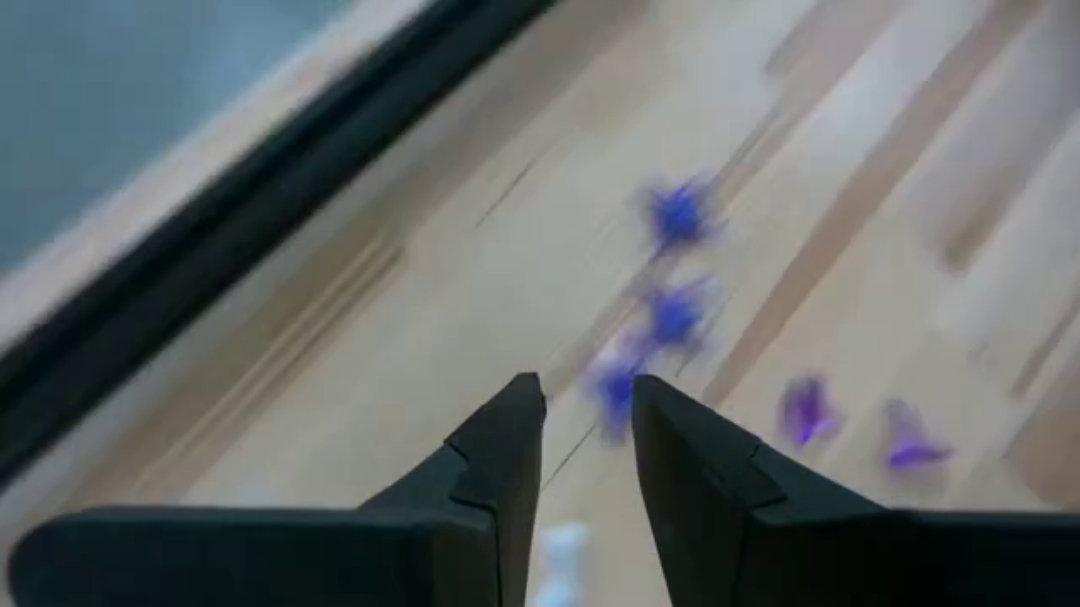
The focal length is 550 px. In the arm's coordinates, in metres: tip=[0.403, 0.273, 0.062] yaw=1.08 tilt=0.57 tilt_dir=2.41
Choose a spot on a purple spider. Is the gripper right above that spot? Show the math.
Purple spider: at (807, 413)
Spot straight below the gripper: (544, 409)
Error right in the picture ≈ 0.094 m
Error up in the picture ≈ -0.002 m
Picture right, in the arm's axes = (cos(yaw), sin(yaw)) = (cos(1.08), sin(1.08)) = (0.471, 0.882)
Picture up, in the arm's axes = (-sin(yaw), cos(yaw)) = (-0.882, 0.471)
Move = error right × picture right + error up × picture up = 0.094 × (0.471, 0.882) + (-0.002) × (-0.882, 0.471) = (0.046, 0.082) m
Goal = tip + move = (0.403, 0.273) + (0.046, 0.082) = (0.449, 0.355) m
Distance to move = √(0.046² + 0.082²) = 0.094 m
Lined up (within 0.02 m)? 0.094 ≥ 0.02, so no
